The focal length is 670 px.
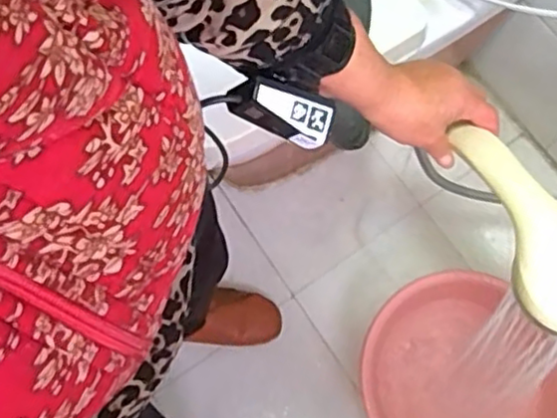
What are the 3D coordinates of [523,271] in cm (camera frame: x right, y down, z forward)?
(17.8, 4.3, 50.0)

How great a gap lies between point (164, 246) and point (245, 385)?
3.369 feet

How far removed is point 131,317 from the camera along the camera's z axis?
265 millimetres

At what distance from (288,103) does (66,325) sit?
0.23m

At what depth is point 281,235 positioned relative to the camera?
4.347 ft

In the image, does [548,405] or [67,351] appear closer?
[67,351]

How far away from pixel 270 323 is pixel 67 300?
103.4 cm

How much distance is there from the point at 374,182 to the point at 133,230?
112.1 centimetres

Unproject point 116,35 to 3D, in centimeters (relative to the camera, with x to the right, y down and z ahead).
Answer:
(-4.8, -5.1, 19.3)

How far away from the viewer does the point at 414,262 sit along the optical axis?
1290 mm

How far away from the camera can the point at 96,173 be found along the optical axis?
21.4 centimetres

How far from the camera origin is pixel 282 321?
1.28 m

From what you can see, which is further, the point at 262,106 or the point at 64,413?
the point at 262,106

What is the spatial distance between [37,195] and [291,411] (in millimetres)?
1097

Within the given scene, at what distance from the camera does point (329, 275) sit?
1299 millimetres

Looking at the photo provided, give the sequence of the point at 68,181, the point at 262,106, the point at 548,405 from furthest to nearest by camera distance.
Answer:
1. the point at 548,405
2. the point at 262,106
3. the point at 68,181

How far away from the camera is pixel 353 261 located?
4.279ft

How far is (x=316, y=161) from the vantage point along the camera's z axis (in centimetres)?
133.7

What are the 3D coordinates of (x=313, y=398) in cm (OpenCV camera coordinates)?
(6.1, 32.3, 123.7)

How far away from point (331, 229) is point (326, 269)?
0.08 m

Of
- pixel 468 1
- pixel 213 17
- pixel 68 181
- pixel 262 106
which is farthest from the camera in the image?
pixel 468 1

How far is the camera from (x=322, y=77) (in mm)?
451

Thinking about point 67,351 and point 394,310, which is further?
point 394,310
